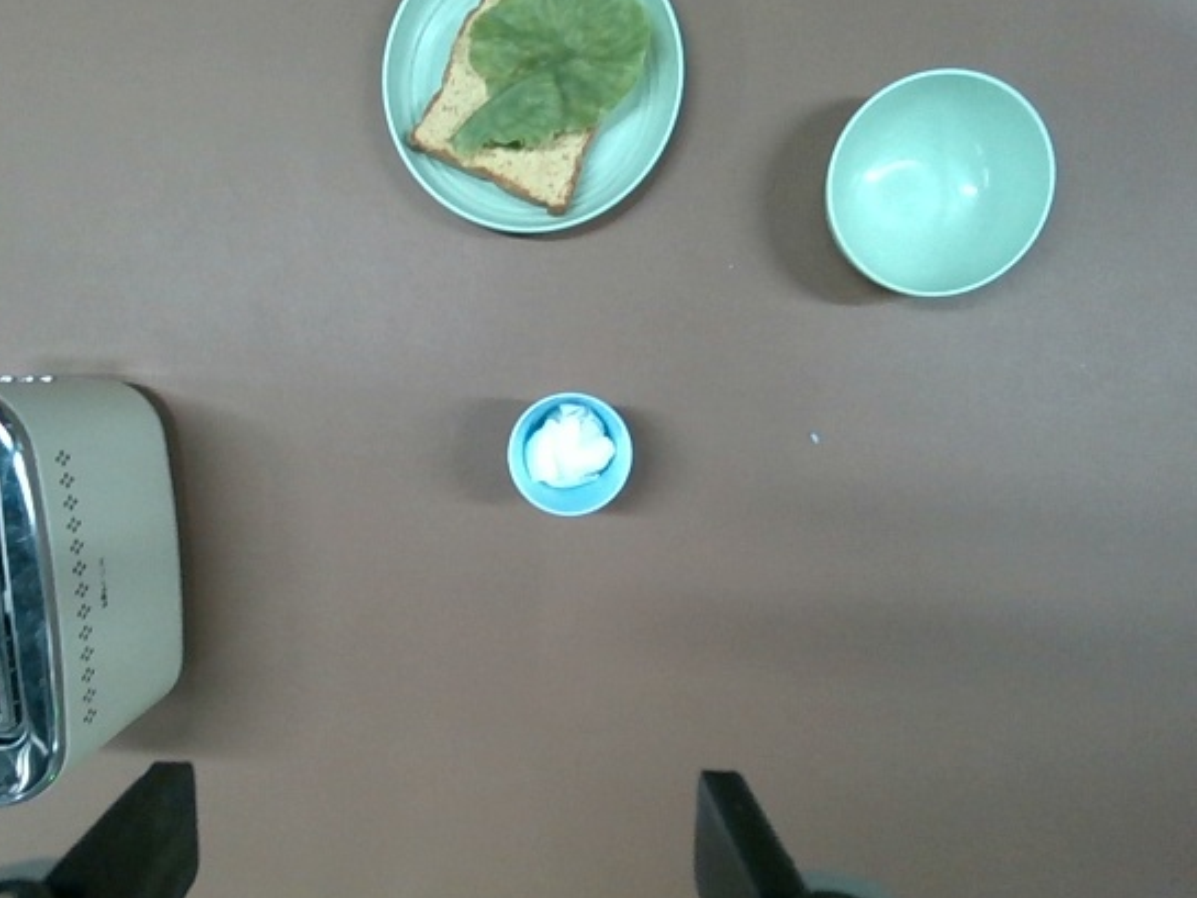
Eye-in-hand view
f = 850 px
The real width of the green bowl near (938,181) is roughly 5.3 inches.
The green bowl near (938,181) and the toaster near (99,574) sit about 23.7 inches from each other.
